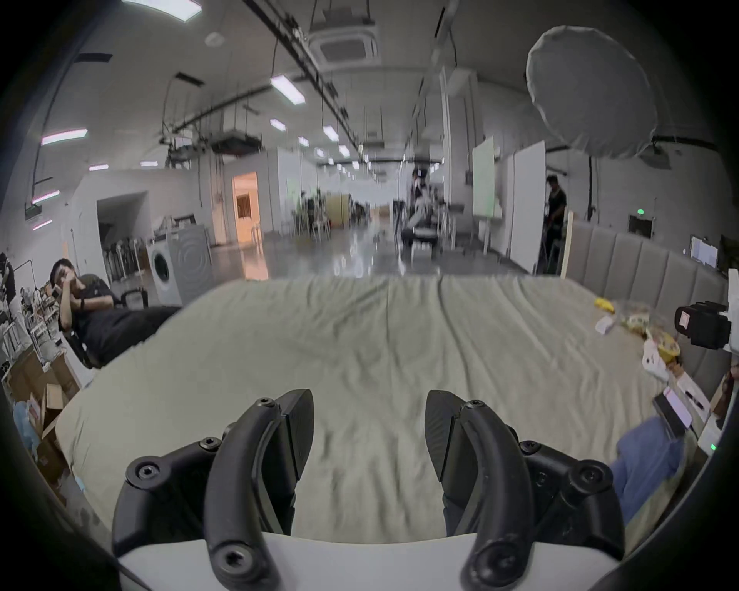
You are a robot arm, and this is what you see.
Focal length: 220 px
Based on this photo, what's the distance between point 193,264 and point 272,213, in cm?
Roughly 506.2 centimeters
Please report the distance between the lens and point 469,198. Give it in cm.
Roughly 499.0 centimeters
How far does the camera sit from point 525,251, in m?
Roughly 2.557 meters
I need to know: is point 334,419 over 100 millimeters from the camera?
Yes
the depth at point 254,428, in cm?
Roughly 6.3 centimeters
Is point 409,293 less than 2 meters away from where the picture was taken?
Yes
